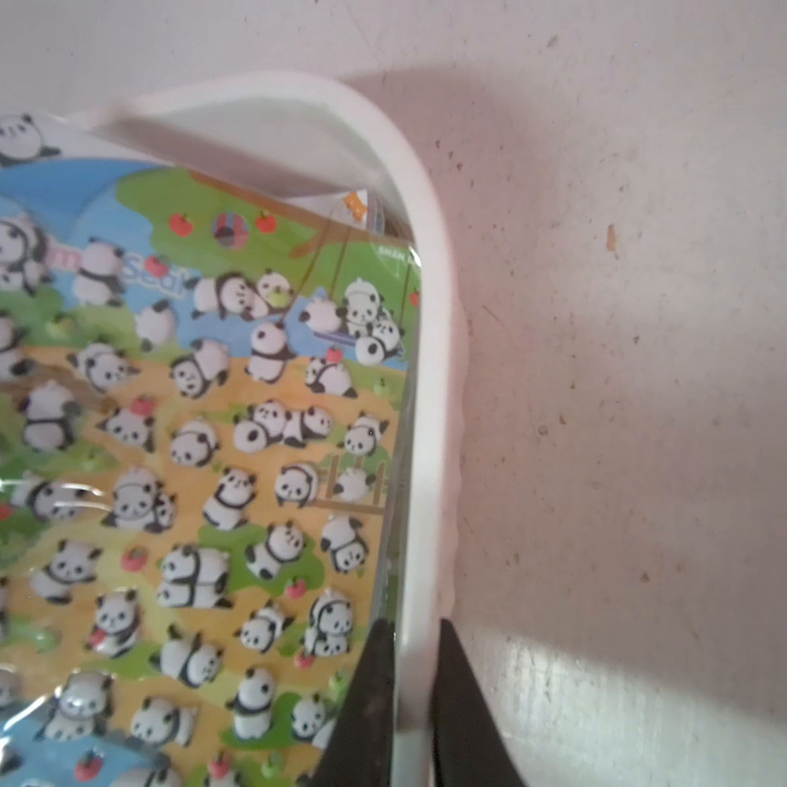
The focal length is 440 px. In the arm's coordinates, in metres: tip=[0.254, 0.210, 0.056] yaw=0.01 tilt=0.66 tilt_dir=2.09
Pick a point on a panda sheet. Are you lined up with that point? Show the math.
Panda sheet: pixel (185, 442)
Going straight down, the gripper lands at: (470, 580)
Error right in the image ≈ -0.056 m
Error up in the image ≈ 0.041 m
Image right, in the arm's axes = (cos(yaw), sin(yaw)) = (cos(0.01), sin(0.01)) = (1.000, 0.010)
Image up, in the arm's axes = (-sin(yaw), cos(yaw)) = (-0.010, 1.000)
Move = error right * image right + error up * image up = -0.056 * (1.000, 0.010) + 0.041 * (-0.010, 1.000) = (-0.056, 0.040) m
New position = tip + move = (0.254, 0.210) + (-0.056, 0.040) = (0.198, 0.250) m
Length of the move = sqrt((-0.056)^2 + 0.040^2) = 0.069 m
Lined up (within 0.02 m)? 0.069 >= 0.02, so no
